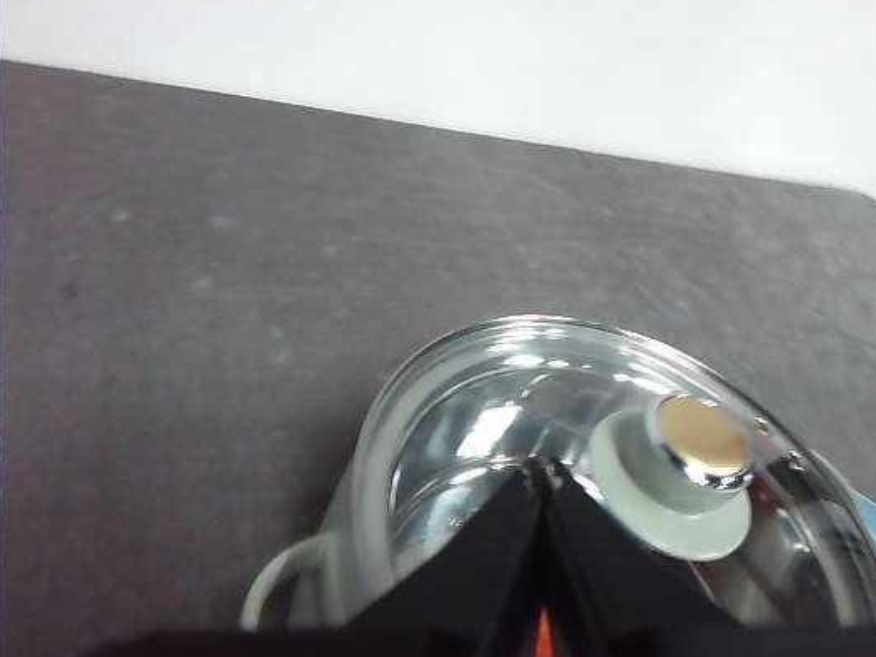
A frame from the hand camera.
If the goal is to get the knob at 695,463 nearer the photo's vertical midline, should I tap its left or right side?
Right.
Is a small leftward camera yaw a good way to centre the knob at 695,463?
No.
